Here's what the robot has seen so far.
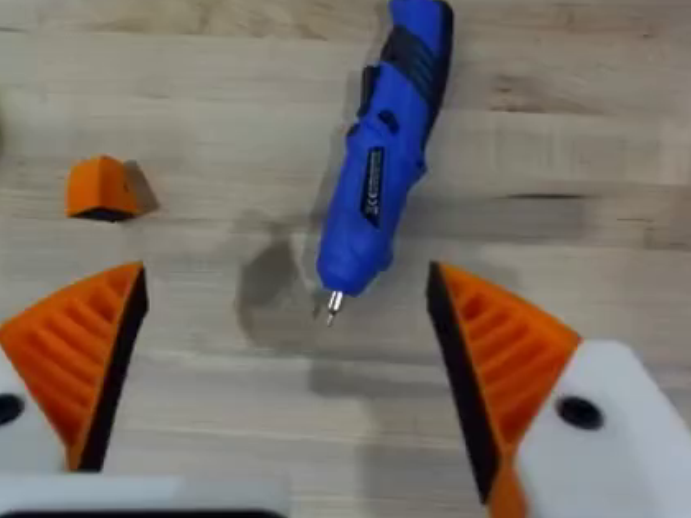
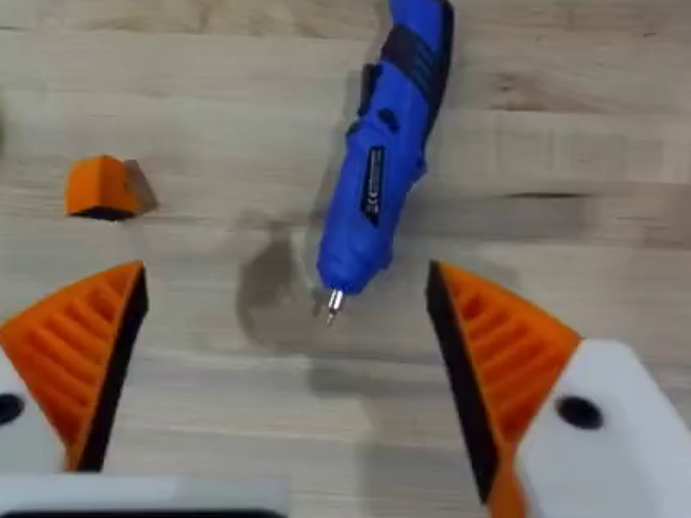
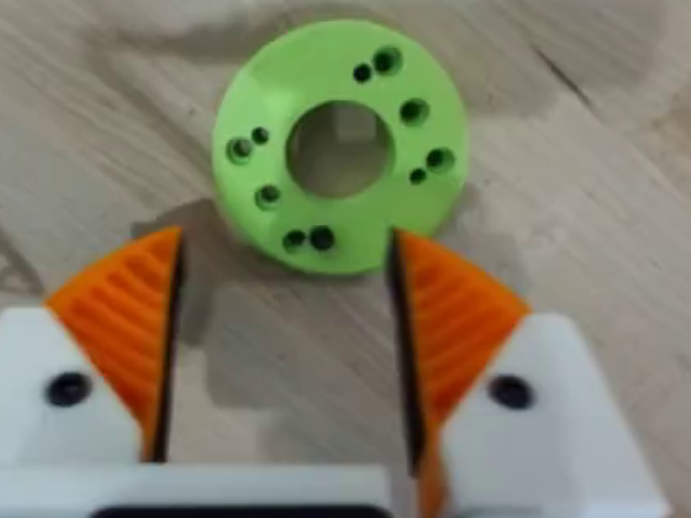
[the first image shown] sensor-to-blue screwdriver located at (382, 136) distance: 0.39 meters
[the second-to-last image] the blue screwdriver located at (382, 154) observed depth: 0.39 meters
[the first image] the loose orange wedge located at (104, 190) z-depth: 0.35 meters
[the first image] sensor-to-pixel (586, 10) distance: 0.44 meters
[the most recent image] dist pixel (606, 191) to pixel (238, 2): 0.16 meters
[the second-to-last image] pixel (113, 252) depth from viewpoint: 0.42 meters
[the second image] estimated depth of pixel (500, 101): 0.43 meters
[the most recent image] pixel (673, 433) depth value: 0.27 meters
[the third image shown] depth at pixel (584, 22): 0.22 meters
